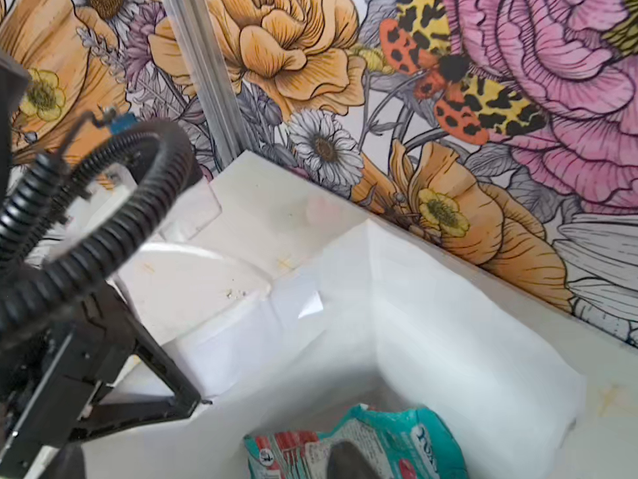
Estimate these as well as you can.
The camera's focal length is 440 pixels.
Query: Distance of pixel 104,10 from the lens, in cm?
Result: 47.1 centimetres
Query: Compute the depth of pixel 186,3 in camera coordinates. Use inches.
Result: 20.9 inches
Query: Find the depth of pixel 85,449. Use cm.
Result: 21.4 centimetres
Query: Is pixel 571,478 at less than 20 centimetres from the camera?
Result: No
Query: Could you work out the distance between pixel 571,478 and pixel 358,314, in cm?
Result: 24.5 centimetres
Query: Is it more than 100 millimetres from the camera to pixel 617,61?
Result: Yes
